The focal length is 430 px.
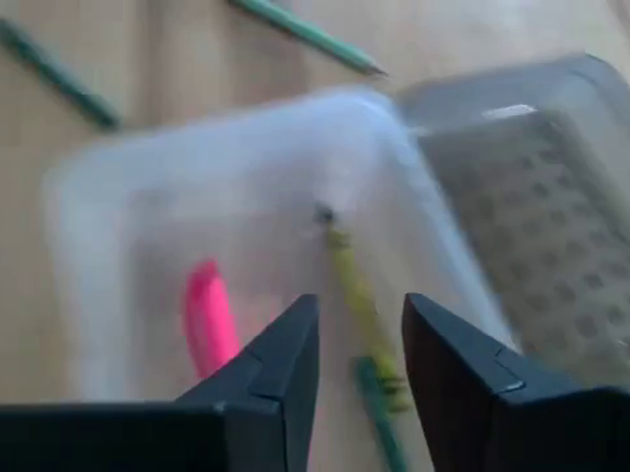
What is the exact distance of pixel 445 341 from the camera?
0.075 meters

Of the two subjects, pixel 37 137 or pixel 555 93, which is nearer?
pixel 37 137

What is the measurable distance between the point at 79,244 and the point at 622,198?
0.874 ft

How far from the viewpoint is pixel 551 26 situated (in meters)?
0.277

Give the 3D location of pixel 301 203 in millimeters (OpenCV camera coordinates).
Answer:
(-6, -15, 199)

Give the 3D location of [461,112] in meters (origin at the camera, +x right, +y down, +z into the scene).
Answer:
(0.082, -0.069, 0.236)

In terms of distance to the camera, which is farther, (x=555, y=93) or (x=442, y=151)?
(x=555, y=93)

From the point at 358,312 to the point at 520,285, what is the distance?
7.8 cm

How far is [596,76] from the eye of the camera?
0.749 ft

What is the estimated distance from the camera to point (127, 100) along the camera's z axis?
0.680 feet

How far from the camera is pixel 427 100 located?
235 millimetres

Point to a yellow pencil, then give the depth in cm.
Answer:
(355, 304), 18.2 cm

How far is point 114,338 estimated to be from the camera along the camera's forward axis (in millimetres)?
165

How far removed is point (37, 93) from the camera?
201mm

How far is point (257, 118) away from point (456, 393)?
0.155 m

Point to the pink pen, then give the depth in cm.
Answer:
[205, 333], 16.0 cm

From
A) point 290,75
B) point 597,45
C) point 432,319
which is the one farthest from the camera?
point 597,45

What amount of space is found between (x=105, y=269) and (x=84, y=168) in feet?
0.162

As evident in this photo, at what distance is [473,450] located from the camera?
65mm
